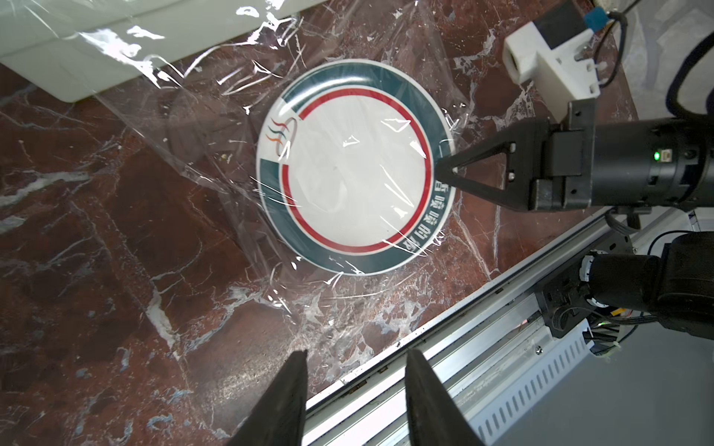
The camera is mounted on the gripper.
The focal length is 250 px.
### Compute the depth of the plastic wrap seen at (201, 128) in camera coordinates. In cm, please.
21.2 cm

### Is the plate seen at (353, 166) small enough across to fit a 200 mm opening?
yep

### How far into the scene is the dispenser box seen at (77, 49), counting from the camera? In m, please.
0.189 m

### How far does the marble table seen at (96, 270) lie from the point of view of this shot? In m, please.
0.184 m

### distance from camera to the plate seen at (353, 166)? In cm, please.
23.9 cm

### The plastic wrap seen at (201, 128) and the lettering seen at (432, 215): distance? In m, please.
0.220 m

